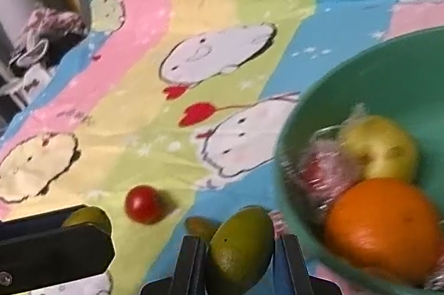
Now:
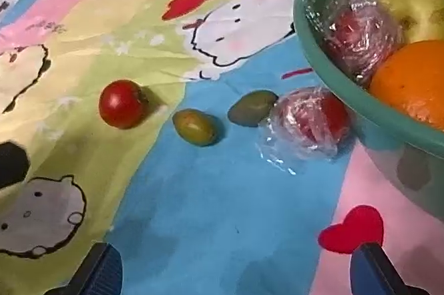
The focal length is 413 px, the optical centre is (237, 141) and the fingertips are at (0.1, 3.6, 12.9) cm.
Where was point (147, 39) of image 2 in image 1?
[165, 144]
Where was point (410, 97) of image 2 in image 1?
[356, 228]
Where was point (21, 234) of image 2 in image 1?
out of view
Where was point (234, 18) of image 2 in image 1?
[239, 132]
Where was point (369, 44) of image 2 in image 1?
[330, 183]
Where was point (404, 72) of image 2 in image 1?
[353, 209]
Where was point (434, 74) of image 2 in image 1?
[375, 211]
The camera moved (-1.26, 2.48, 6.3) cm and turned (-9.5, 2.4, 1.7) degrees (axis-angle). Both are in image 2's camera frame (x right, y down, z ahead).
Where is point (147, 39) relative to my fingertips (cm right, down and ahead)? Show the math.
Match in image 1: (165, 144)
Lens distortion: too large to triangulate
Depth by eye ≈ 34.0 cm
Right of the camera ≈ -7.7 cm
Down from the camera ≈ -8.7 cm
Offset = (right, down, depth) − fingertips = (-7.7, -8.7, 34.0) − (0.1, 3.6, 12.9) = (-7.8, -12.3, 21.1) cm
If I closed now, would that point be between the fingertips? no
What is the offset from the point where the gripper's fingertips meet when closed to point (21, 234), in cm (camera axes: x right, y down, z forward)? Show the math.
Match in image 1: out of view, so can't triangulate
Depth by eye ≈ 23.3 cm
Right of the camera ≈ -13.7 cm
Down from the camera ≈ 5.9 cm
Offset = (right, down, depth) − fingertips = (-13.7, 5.9, 23.3) − (0.1, 3.6, 12.9) = (-13.8, 2.3, 10.4) cm
If I closed now, would that point be between the fingertips? no
